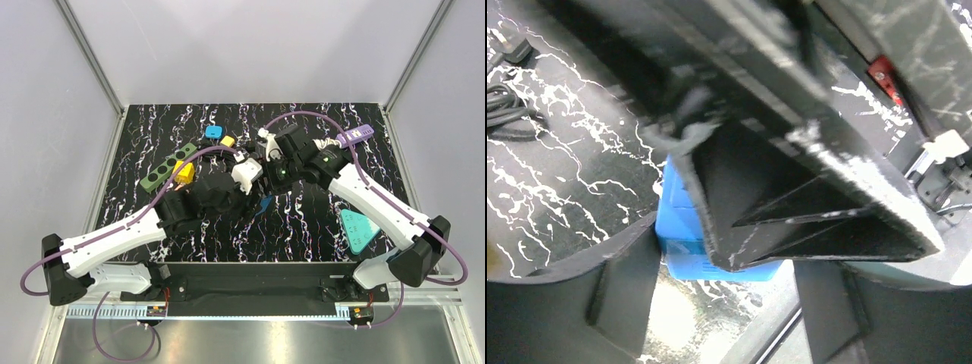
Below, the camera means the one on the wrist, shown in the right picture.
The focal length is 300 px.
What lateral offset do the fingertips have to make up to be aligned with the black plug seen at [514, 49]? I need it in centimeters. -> left: 26.9cm
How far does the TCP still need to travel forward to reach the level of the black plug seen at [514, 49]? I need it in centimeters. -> 28.1cm
